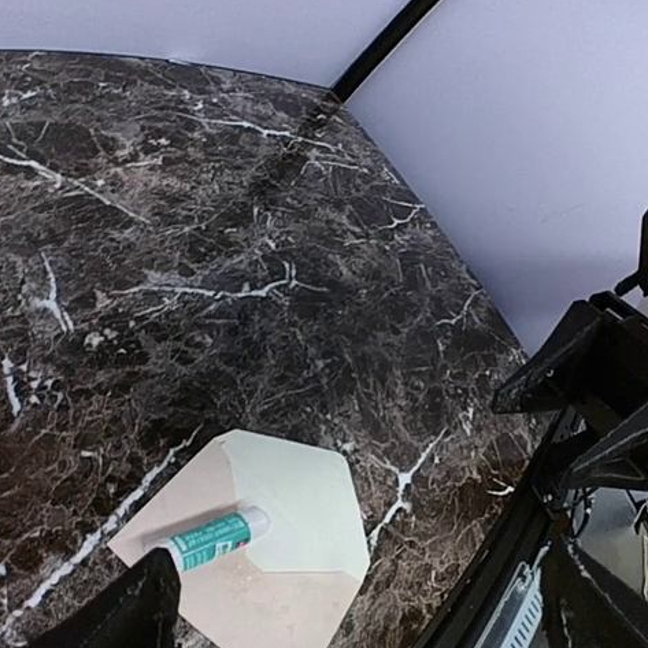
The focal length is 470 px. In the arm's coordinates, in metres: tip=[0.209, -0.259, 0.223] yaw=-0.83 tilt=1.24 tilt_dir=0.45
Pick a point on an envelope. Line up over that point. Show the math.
Envelope: pixel (278, 593)
Spot straight below the gripper: (129, 609)
Error right in the image ≈ 0.099 m
Error up in the image ≈ 0.028 m
Image right, in the arm's axes = (cos(yaw), sin(yaw)) = (cos(-0.83), sin(-0.83)) = (0.675, -0.738)
Image up, in the arm's axes = (-sin(yaw), cos(yaw)) = (0.738, 0.675)
Move = error right × image right + error up × image up = 0.099 × (0.675, -0.738) + 0.028 × (0.738, 0.675) = (0.087, -0.054) m
New position = tip + move = (0.209, -0.259) + (0.087, -0.054) = (0.296, -0.313) m
Distance to move = √(0.087² + (-0.054)²) = 0.102 m
Lined up before moving (within 0.02 m)? 0.102 ≥ 0.02, so no
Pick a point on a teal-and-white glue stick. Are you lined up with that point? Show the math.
Teal-and-white glue stick: pixel (193, 548)
Spot straight below the gripper: (129, 609)
Error right in the image ≈ 0.031 m
Error up in the image ≈ 0.046 m
Image right, in the arm's axes = (cos(yaw), sin(yaw)) = (cos(-0.83), sin(-0.83)) = (0.675, -0.738)
Image up, in the arm's axes = (-sin(yaw), cos(yaw)) = (0.738, 0.675)
Move = error right × image right + error up × image up = 0.031 × (0.675, -0.738) + 0.046 × (0.738, 0.675) = (0.055, 0.008) m
New position = tip + move = (0.209, -0.259) + (0.055, 0.008) = (0.264, -0.251) m
Distance to move = √(0.055² + 0.008²) = 0.056 m
Lined up (within 0.02 m)? 0.056 ≥ 0.02, so no
